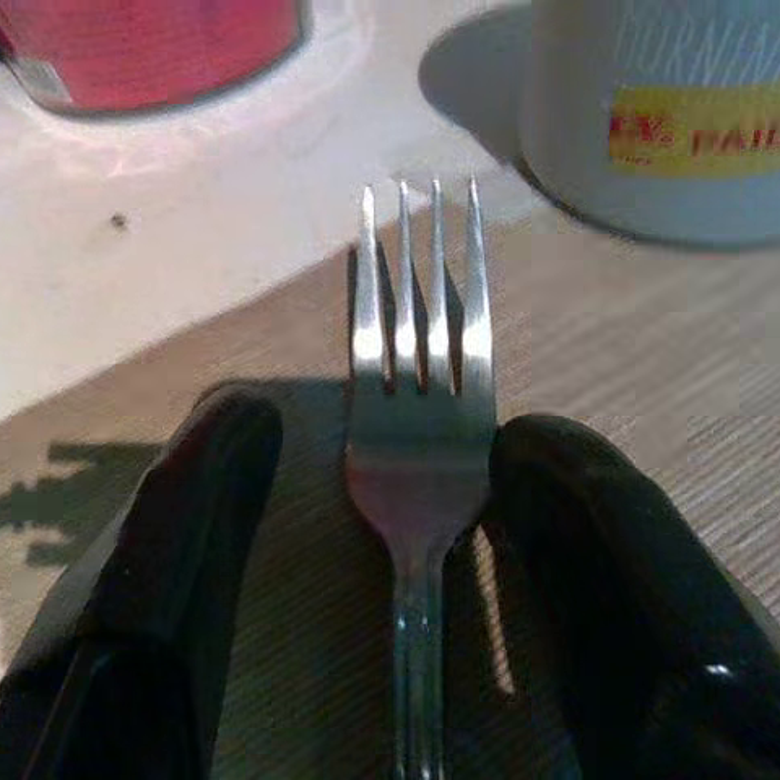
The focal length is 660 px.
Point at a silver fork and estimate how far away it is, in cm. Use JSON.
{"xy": [418, 434], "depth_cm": 11.4}
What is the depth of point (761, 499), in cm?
10.0
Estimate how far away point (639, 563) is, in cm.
6.6
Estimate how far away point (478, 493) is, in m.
0.10
